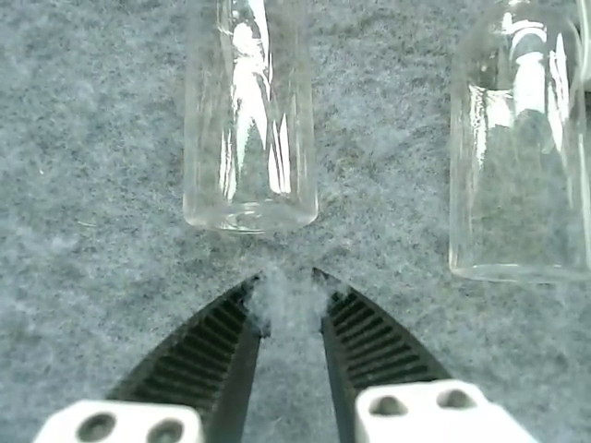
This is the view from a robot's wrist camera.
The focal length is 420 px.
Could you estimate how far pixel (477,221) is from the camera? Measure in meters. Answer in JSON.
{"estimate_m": 0.145}
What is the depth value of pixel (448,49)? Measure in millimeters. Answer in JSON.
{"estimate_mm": 173}
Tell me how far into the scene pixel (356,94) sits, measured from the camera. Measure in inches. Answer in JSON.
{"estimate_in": 6.5}
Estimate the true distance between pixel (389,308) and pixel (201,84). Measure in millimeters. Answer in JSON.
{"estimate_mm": 109}
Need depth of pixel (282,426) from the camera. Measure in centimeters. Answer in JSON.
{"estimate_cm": 13.6}
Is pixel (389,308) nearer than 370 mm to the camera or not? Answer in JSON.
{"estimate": true}
